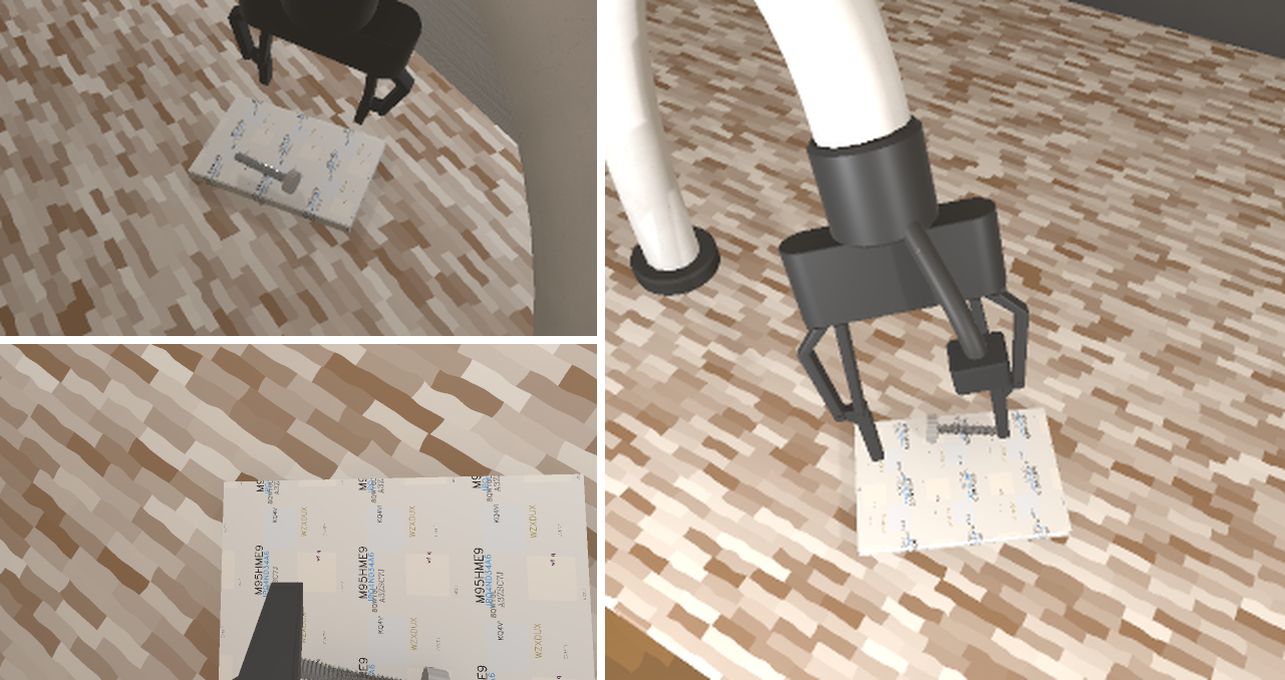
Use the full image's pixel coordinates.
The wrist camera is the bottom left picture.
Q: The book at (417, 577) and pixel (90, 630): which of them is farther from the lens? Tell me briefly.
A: That would be pixel (90, 630).
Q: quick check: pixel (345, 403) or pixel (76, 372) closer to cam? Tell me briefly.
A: Pixel (345, 403) is nearer.
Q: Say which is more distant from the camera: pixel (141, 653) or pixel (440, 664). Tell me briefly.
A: I think pixel (141, 653).
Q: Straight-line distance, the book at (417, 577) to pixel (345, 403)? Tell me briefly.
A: Around 0.100 m, point to point.
